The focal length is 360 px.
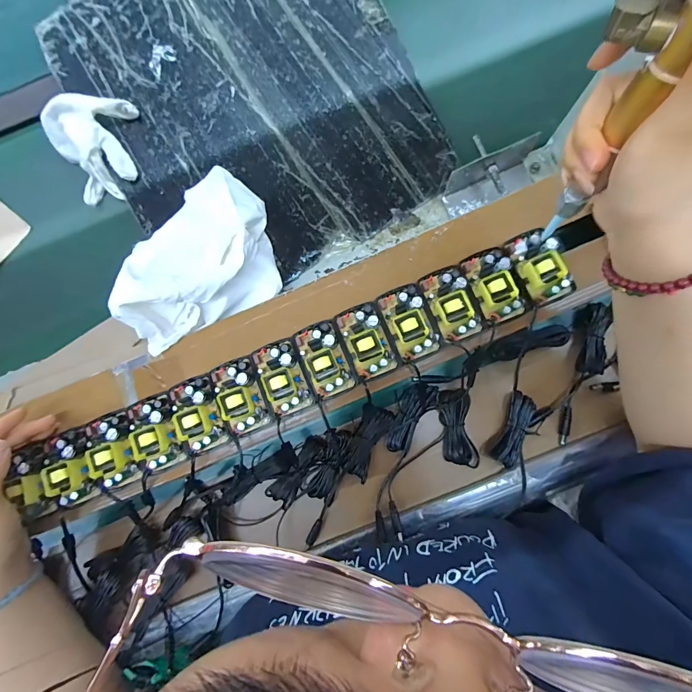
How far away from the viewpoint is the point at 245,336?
0.35m

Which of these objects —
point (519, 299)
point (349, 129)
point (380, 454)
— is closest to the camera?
point (519, 299)

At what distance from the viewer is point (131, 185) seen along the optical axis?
426mm

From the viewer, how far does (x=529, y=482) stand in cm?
35.3

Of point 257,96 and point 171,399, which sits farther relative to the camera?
point 257,96

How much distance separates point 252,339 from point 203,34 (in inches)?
15.69

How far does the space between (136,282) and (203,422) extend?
13.2 centimetres

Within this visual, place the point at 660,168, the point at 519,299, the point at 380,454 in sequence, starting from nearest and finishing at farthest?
the point at 660,168
the point at 519,299
the point at 380,454

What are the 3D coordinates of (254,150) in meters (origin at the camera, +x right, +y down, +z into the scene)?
(-0.107, -0.230, 0.426)

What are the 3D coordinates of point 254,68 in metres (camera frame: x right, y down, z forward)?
(-0.111, -0.337, 0.440)

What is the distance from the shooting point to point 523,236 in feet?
1.11

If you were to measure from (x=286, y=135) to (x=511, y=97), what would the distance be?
0.843ft

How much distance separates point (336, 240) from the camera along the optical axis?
408 millimetres

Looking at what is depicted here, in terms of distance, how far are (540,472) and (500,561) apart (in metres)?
0.13

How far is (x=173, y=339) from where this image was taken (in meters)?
0.35

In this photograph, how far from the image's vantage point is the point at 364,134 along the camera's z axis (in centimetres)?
41.9

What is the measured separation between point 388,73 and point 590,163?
0.32 m

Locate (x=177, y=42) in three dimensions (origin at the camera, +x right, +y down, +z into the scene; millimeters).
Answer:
(-209, -375, 447)

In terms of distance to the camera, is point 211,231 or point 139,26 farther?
point 139,26

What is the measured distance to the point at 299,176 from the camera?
0.42 metres

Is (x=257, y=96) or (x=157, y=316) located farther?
(x=257, y=96)

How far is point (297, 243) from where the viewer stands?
409mm

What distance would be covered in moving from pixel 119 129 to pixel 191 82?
10.4 centimetres
